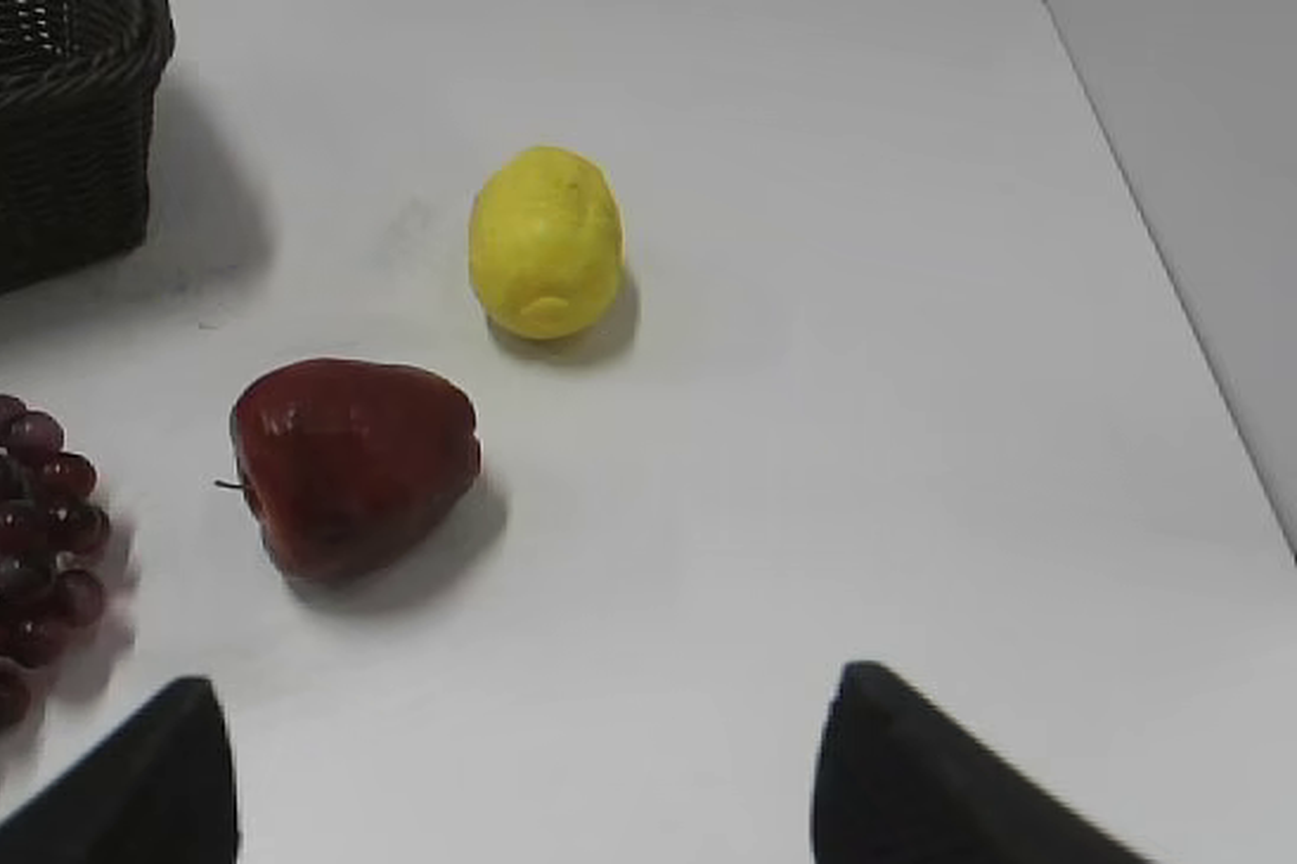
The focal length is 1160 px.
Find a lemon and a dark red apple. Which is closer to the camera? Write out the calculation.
Lemon: pixel (545, 244), depth ~ 42.9 cm
Dark red apple: pixel (353, 465), depth ~ 35.6 cm
Compare the depths: 35.6 < 42.9
Closer: dark red apple
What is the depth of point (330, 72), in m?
0.58
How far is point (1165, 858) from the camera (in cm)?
34.7
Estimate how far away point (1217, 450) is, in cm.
44.1
